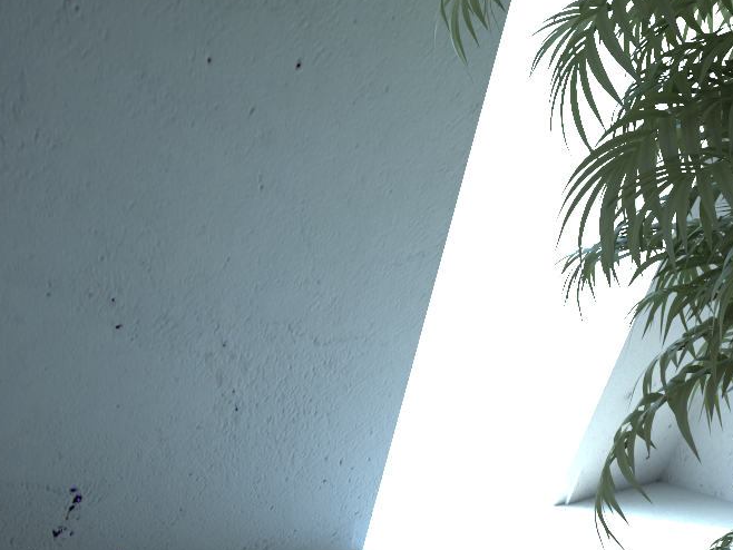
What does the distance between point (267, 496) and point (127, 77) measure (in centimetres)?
123

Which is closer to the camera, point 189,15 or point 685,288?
point 685,288

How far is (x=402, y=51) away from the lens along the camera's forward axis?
72.5 inches

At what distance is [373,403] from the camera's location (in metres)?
2.44

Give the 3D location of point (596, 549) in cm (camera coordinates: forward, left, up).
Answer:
(267, -63, -76)

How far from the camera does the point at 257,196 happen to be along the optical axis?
1917mm

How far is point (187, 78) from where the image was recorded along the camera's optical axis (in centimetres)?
171

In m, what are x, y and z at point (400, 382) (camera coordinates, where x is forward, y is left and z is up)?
(2.43, -0.08, -0.27)

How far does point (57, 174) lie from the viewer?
1725 millimetres

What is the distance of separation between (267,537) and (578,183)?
1.91 metres

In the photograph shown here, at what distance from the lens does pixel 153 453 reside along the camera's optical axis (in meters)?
2.24

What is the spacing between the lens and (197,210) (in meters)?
1.88

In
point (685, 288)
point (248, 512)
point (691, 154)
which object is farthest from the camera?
point (248, 512)

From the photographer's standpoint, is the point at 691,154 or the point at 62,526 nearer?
the point at 691,154

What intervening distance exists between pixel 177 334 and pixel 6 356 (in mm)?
333

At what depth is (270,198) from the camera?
193 cm

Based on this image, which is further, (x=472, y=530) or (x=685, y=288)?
(x=472, y=530)

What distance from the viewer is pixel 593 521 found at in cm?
291

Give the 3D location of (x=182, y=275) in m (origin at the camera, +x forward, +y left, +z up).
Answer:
(1.96, 0.36, 0.00)

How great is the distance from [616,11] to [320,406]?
5.18ft

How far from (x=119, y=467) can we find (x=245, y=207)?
718 mm

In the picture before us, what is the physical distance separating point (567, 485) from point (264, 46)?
6.18 ft

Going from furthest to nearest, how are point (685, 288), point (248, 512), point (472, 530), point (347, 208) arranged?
point (472, 530), point (248, 512), point (347, 208), point (685, 288)
